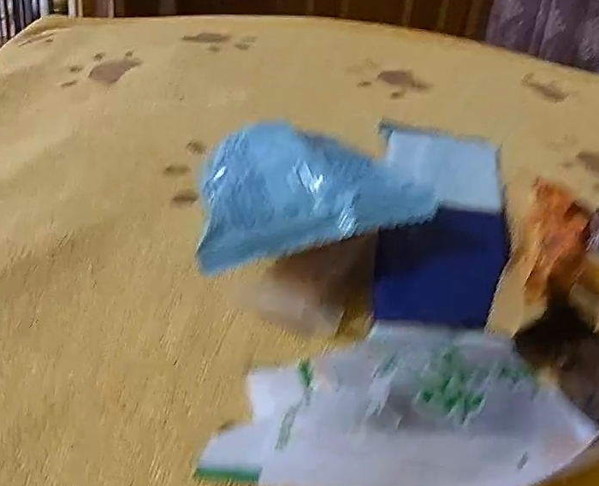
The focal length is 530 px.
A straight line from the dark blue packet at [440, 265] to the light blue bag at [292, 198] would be 6.2 centimeters long.
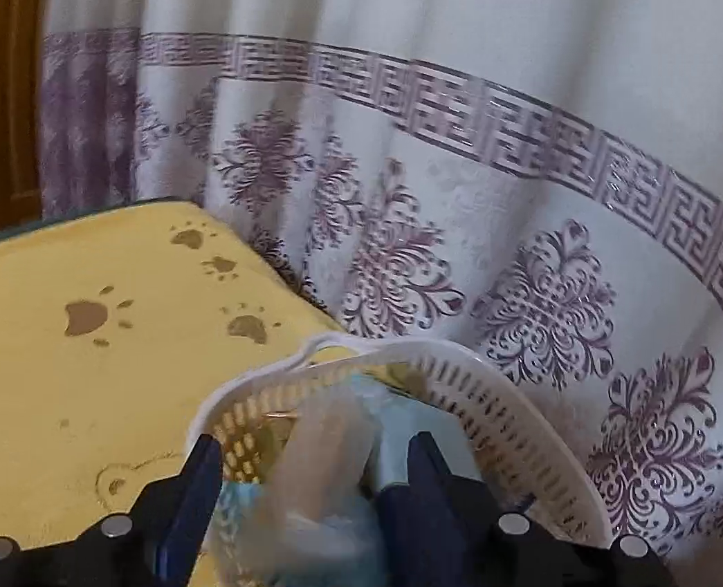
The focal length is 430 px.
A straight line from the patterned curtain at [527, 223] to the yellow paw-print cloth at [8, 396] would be 36.0 centimeters long.
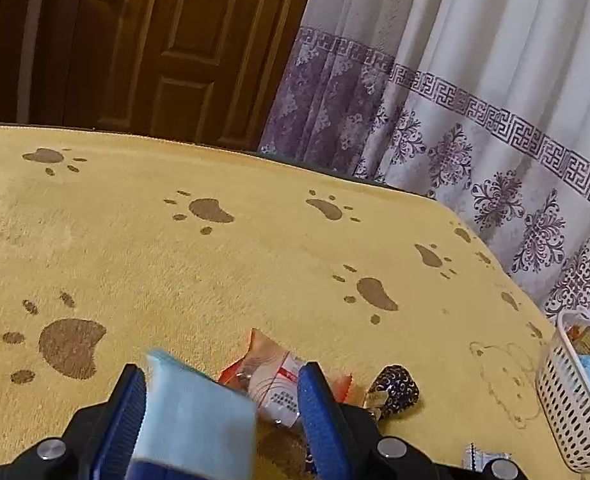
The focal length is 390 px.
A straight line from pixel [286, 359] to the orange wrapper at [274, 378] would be 1.7 centimeters long.
